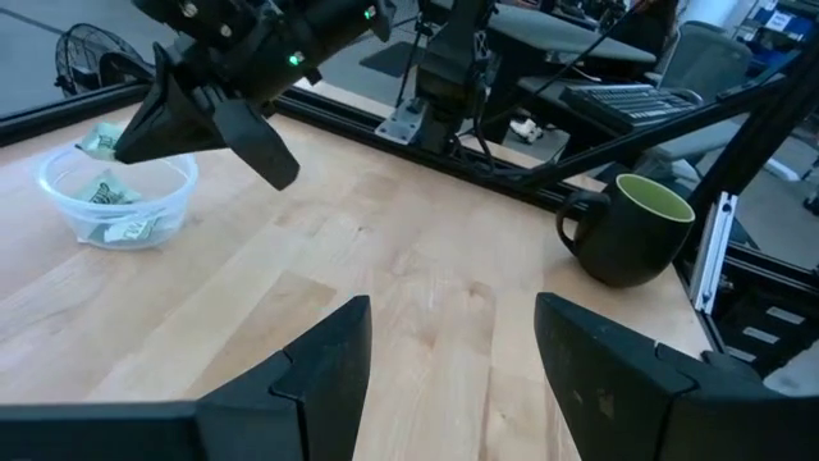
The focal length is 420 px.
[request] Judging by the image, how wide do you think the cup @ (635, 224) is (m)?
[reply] 0.118
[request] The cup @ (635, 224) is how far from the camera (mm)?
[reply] 411
